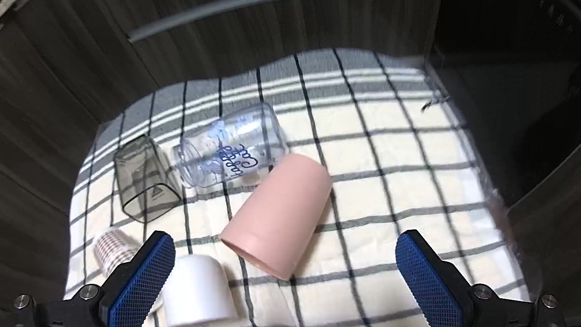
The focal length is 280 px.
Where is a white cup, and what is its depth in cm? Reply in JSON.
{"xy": [197, 293], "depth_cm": 20.5}
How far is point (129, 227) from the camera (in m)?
0.315
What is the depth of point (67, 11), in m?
0.572
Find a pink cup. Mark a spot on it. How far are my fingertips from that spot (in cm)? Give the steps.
Where the fingertips would meet: pixel (286, 232), depth ≈ 12.9 cm
Pink cup: pixel (272, 230), depth ≈ 21.9 cm
Ahead = object depth - fingertip depth = 21.9 - 12.9 = 9.0 cm
Right of the fingertips ≈ -1.1 cm
Down from the fingertips ≈ 2.4 cm
Straight-line distance = √(ahead² + right² + down²) = √(9.0² + (-1.1)² + 2.4²) = 9.4 cm
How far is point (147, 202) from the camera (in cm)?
32.9
